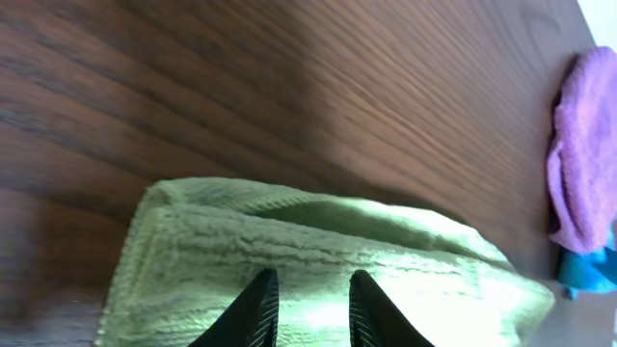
Question: Camera distance of point 251,66? (Unit: cm)
Answer: 12.2 cm

Question: how far point 285,310 from point 39,186
(Unit: cm)
Answer: 8.5 cm

Question: nearer the camera? point 285,310 or point 147,233
Answer: point 147,233

Question: Which is closest to the camera between point 170,36 and point 368,137?
Answer: point 170,36

Question: Compute the depth of point 24,36 in camera coordinates. (Unit: cm)
Answer: 8.2 cm

Question: Distance, point 147,233 to point 251,66? (Unit: cm)
Answer: 7.1 cm

Question: Guess how far point 39,186 is from the lens. (Unit: cm)
Answer: 8.5 cm

